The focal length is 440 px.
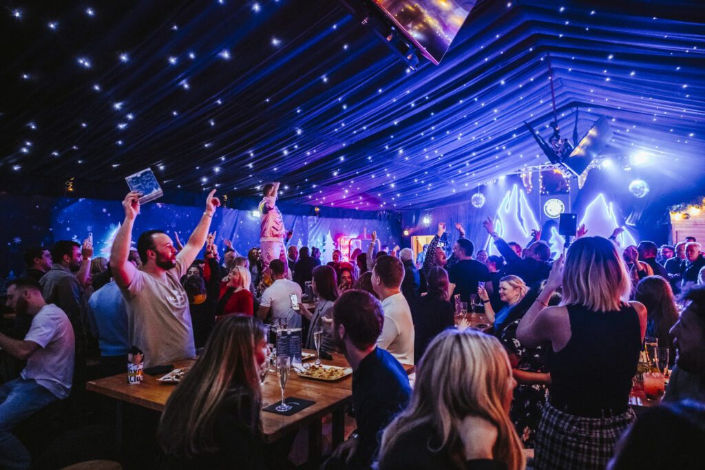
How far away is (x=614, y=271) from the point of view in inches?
71.5

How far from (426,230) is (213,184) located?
796 cm

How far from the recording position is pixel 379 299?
10.7 ft

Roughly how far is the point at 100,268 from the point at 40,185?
237 centimetres

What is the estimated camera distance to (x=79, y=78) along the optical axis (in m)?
3.98

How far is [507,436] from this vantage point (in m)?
1.12

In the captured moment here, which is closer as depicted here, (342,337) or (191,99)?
(342,337)

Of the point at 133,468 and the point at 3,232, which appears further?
the point at 3,232

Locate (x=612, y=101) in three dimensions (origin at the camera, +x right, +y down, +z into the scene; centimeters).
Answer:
(431, -222, 723)

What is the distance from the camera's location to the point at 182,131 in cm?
554

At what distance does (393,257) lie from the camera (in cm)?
296

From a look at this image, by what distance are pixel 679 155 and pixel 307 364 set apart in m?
10.0

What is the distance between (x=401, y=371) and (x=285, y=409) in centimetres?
58

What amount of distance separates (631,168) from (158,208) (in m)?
11.2

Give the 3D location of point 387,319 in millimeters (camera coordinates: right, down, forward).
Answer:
(218, 530, 2727)

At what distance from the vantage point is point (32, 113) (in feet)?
14.6

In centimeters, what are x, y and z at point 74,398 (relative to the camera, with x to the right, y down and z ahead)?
(-233, 137, 365)

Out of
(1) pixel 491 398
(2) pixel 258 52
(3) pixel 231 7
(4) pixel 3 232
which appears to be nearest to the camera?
(1) pixel 491 398

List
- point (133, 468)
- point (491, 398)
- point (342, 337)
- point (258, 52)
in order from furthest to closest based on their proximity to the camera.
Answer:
1. point (258, 52)
2. point (133, 468)
3. point (342, 337)
4. point (491, 398)

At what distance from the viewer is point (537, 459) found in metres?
1.89

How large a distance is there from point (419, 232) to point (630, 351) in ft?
42.4

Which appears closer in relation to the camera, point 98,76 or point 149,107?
point 98,76

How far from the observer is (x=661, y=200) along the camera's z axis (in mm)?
10523
